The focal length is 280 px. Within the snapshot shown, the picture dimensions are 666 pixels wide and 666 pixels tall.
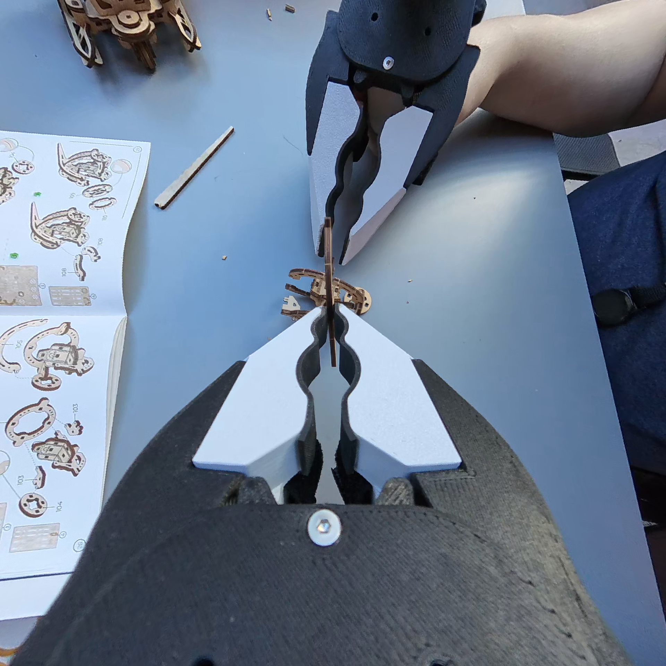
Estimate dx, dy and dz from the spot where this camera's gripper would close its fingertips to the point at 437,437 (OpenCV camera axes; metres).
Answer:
(0.027, 0.041, -0.083)

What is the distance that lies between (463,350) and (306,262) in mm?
145

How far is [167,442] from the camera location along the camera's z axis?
6.9 centimetres

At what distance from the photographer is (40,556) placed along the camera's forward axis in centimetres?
16.1

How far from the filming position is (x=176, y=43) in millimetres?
257

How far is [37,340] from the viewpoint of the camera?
178mm

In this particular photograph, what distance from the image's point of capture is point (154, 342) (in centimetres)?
19.7

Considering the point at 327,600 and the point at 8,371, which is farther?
the point at 8,371

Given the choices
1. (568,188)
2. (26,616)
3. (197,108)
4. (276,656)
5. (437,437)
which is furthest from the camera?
(568,188)

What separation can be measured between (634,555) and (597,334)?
16.5cm

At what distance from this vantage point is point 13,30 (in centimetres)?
23.9

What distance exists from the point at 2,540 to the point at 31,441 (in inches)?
2.13

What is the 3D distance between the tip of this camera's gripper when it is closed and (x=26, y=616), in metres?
0.239

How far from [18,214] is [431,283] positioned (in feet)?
1.002

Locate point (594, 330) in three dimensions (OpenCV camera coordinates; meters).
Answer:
(0.226, -0.003, 0.242)

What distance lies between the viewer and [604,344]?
0.812 ft

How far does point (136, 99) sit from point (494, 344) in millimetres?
366

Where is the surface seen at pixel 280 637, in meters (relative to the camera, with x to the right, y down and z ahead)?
(-0.007, 0.042, 0.039)

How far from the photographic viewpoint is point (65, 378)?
175 mm

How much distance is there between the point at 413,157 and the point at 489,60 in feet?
0.383

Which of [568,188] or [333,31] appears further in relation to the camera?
[568,188]

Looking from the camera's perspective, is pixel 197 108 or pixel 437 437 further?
pixel 197 108

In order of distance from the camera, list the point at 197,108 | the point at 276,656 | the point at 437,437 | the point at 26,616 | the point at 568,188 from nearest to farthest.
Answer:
the point at 276,656 → the point at 437,437 → the point at 26,616 → the point at 197,108 → the point at 568,188

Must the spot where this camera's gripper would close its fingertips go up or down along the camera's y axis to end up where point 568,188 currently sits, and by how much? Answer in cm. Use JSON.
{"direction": "up", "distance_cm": 20.8}

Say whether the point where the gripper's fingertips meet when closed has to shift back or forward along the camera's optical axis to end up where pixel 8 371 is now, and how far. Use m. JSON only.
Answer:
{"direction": "forward", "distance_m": 0.019}

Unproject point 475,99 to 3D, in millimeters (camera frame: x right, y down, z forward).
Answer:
(102, -167, 200)

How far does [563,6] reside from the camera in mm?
1404
